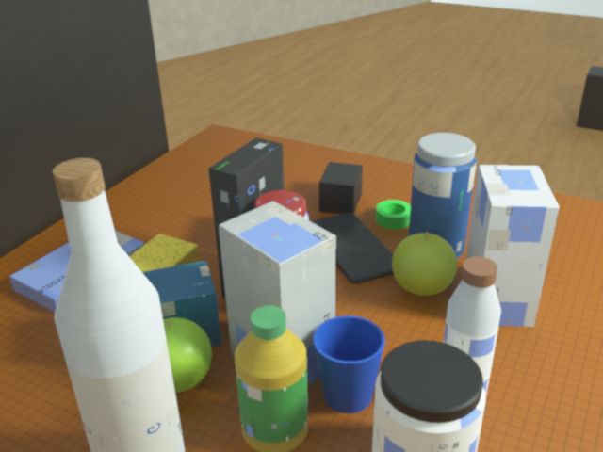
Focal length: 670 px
camera-to-bottle at 475,314 distance (centimetres) = 59
the phone at 357,249 z-depth (centimetres) = 87
the box at 279,273 camera depth (centimetres) = 58
farther object (the spot at pixel 500,170 | the spot at pixel 174,427) = spot at pixel 500,170
